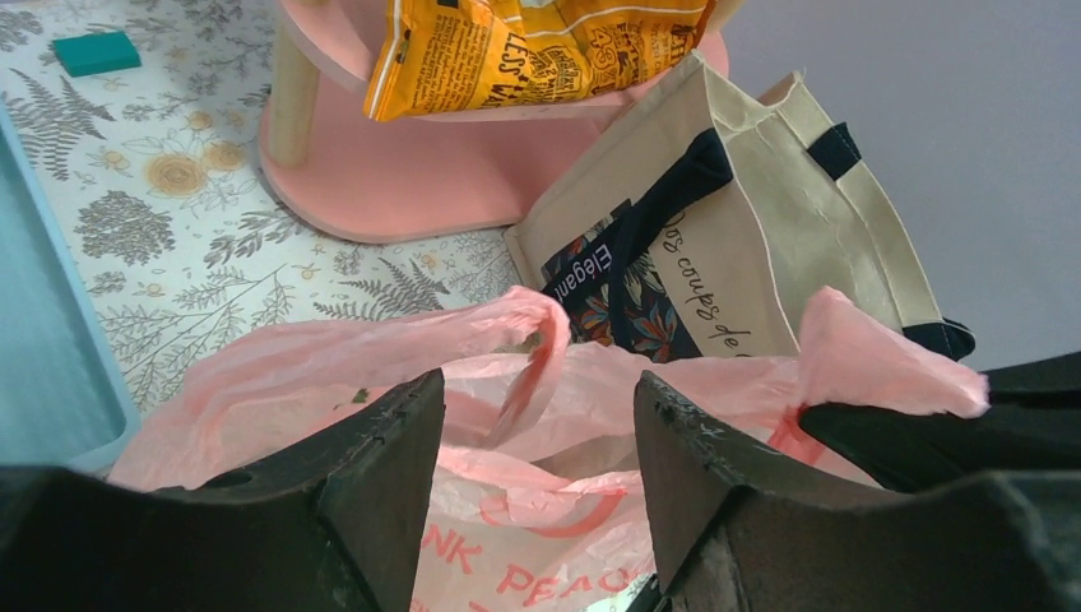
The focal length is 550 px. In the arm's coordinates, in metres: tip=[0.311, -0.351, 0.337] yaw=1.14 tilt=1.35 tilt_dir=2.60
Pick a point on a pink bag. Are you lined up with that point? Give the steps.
Pink bag: at (538, 529)
Spot straight below the gripper: (342, 504)
Error right in the picture ~ 0.059 m
Error up in the picture ~ -0.028 m
Picture right, in the arm's axes = (cos(yaw), sin(yaw)) = (cos(1.14), sin(1.14)) = (0.418, 0.909)
Picture up, in the arm's axes = (-sin(yaw), cos(yaw)) = (-0.909, 0.418)
Move = error right * picture right + error up * picture up = 0.059 * (0.418, 0.909) + (-0.028) * (-0.909, 0.418) = (0.050, 0.042) m
New position = tip + move = (0.311, -0.351) + (0.050, 0.042) = (0.361, -0.309) m
Distance to move = sqrt(0.050**2 + 0.042**2) = 0.065 m
Lined up (within 0.02 m)? 0.065 >= 0.02, so no
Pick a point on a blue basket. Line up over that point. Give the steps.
Blue basket: at (69, 415)
Spot straight below the gripper: (342, 504)
Error right in the picture ~ -0.179 m
Error up in the picture ~ 0.044 m
Picture right, in the arm's axes = (cos(yaw), sin(yaw)) = (cos(1.14), sin(1.14)) = (0.418, 0.909)
Picture up, in the arm's axes = (-sin(yaw), cos(yaw)) = (-0.909, 0.418)
Move = error right * picture right + error up * picture up = -0.179 * (0.418, 0.909) + 0.044 * (-0.909, 0.418) = (-0.115, -0.144) m
New position = tip + move = (0.311, -0.351) + (-0.115, -0.144) = (0.196, -0.495) m
Distance to move = sqrt((-0.115)**2 + (-0.144)**2) = 0.184 m
Lined up before the move (within 0.02 m)? 0.184 >= 0.02, so no
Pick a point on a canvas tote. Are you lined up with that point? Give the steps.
Canvas tote: at (718, 249)
Spot straight below the gripper: (342, 504)
Error right in the picture ~ 0.189 m
Error up in the picture ~ 0.156 m
Picture right, in the arm's axes = (cos(yaw), sin(yaw)) = (cos(1.14), sin(1.14)) = (0.418, 0.909)
Picture up, in the arm's axes = (-sin(yaw), cos(yaw)) = (-0.909, 0.418)
Move = error right * picture right + error up * picture up = 0.189 * (0.418, 0.909) + 0.156 * (-0.909, 0.418) = (-0.063, 0.237) m
New position = tip + move = (0.311, -0.351) + (-0.063, 0.237) = (0.248, -0.114) m
Distance to move = sqrt((-0.063)**2 + 0.237**2) = 0.245 m
Lined up (within 0.02 m)? 0.245 >= 0.02, so no
